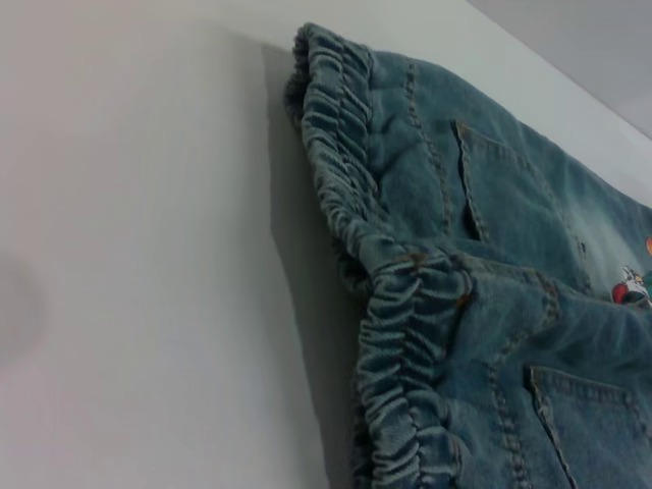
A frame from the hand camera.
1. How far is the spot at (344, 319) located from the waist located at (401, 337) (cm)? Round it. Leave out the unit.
4
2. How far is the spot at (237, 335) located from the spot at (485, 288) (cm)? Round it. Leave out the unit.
10
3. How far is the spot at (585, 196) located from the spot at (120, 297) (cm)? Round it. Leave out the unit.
41
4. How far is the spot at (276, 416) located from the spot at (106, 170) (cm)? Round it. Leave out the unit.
10
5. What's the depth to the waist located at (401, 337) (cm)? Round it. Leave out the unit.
22
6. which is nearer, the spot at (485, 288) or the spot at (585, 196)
spot at (485, 288)
